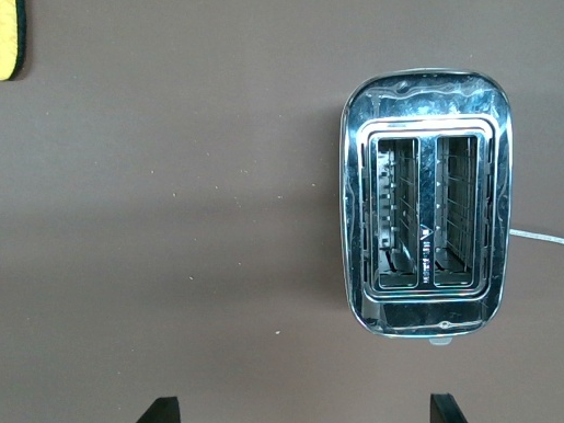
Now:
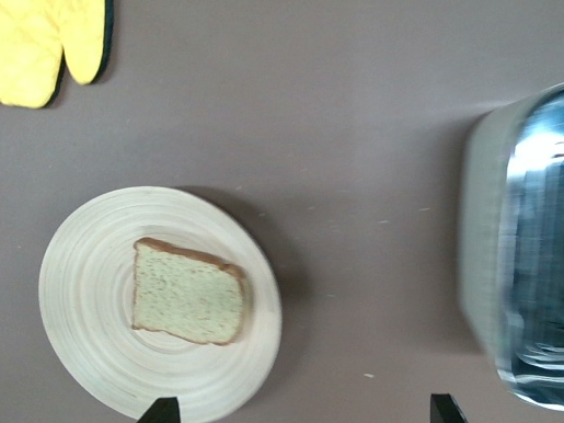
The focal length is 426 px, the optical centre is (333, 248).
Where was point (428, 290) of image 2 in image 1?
[322, 255]
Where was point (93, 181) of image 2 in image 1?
[19, 169]
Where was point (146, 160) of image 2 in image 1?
[67, 149]
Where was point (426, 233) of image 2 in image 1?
[316, 205]
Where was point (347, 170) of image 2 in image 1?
[245, 153]
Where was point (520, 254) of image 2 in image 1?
[356, 212]
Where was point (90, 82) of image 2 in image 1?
[8, 79]
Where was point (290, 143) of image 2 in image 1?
[194, 130]
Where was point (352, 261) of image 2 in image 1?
[255, 232]
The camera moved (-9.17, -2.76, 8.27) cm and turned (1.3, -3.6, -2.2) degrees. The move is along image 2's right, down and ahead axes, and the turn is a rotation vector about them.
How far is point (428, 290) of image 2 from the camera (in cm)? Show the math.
Match in image 1: (322, 255)
Lens distortion: small
With the camera's turn undone = (322, 255) rotated by (-1.3, 3.6, 2.2) degrees = (348, 265)
Disparity in x = 348 - 428 = -80 px
Pixels from centre = 348 - 333 = 15 px
Depth = (focal length · move right - pixels from centre · move ahead) / disparity = (426 · (-9.17) - 15 · 8.27) / (-80) = (-3906.42 - 124.05) / (-80) = -4030.47 / (-80) = 50.4 cm
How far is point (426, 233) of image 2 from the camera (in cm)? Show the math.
Match in image 1: (316, 205)
Lens distortion: small
With the camera's turn undone = (316, 205) rotated by (-1.3, 3.6, 2.2) degrees = (344, 215)
Disparity in x = 344 - 426 = -82 px
Pixels from centre = 344 - 333 = 11 px
Depth = (focal length · move right - pixels from centre · move ahead) / disparity = (426 · (-9.17) - 11 · 8.27) / (-82) = (-3906.42 - 90.97) / (-82) = -3997.39 / (-82) = 48.7 cm
